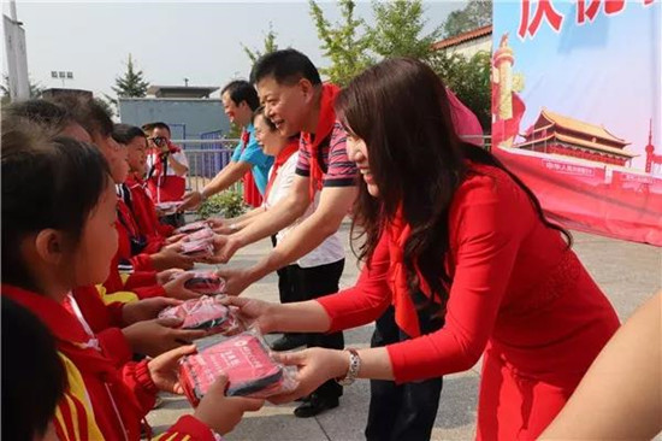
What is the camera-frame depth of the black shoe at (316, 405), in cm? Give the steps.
Edges: (294, 415), (339, 397)
Physical size parallel to the image plane ≈ 26.4 cm
Apparent size = √((339 − 294)² + (415 − 397)²) = 48 px
Focal length ≈ 580 px
Distance = focal length × physical size ÷ apparent size = 580 × 26.4 ÷ 48 = 319.0 cm
